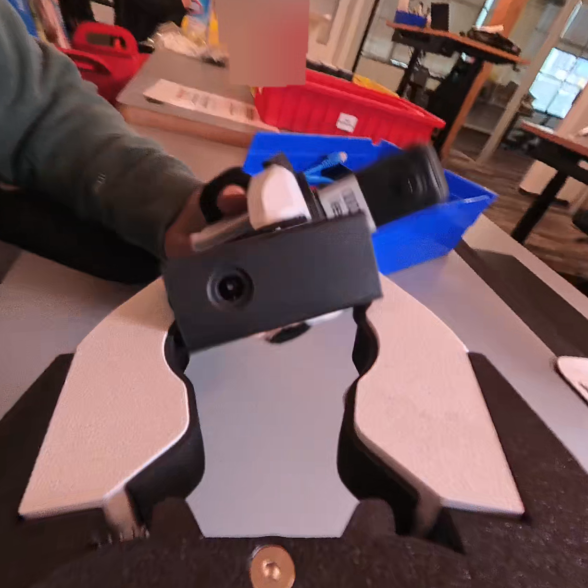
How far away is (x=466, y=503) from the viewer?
62 millimetres

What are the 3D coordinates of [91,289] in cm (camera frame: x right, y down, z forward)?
(-17.2, -0.4, 31.7)

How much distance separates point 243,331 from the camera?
0.325ft

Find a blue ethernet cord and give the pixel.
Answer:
(325, 160)

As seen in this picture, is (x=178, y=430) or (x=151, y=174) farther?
(x=151, y=174)

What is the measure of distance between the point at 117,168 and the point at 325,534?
309 mm

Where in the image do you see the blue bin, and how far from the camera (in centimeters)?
(435, 223), 47.3 centimeters

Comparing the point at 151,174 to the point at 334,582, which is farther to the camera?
the point at 151,174

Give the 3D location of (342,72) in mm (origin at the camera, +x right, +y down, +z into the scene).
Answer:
(127, -605, 1077)

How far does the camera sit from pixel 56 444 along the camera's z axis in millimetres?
67

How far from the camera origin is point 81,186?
1.064 ft

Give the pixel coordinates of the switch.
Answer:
[275,288]

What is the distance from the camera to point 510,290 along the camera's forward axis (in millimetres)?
567

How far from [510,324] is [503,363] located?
9.6 centimetres

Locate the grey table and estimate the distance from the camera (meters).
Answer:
(260, 448), 0.247 meters

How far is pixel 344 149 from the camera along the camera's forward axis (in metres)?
0.599

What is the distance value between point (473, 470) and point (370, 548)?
26 millimetres

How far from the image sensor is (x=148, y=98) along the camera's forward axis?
749 mm

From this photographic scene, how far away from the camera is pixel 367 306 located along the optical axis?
10.9 cm

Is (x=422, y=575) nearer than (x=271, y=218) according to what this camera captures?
Yes

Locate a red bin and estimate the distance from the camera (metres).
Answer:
(340, 113), 0.851 metres
